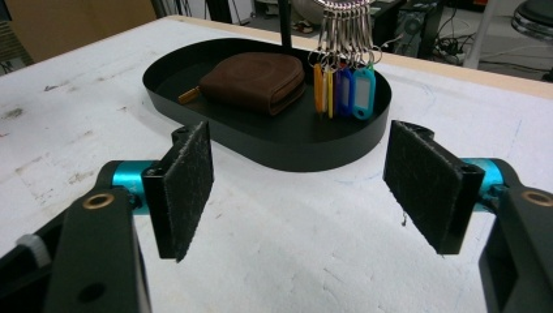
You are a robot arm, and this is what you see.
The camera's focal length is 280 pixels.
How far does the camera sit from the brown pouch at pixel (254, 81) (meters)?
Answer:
0.291
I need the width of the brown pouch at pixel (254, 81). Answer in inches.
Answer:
4.2
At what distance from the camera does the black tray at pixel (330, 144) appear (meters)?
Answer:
0.208
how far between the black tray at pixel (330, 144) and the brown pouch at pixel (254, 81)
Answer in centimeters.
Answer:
12.4
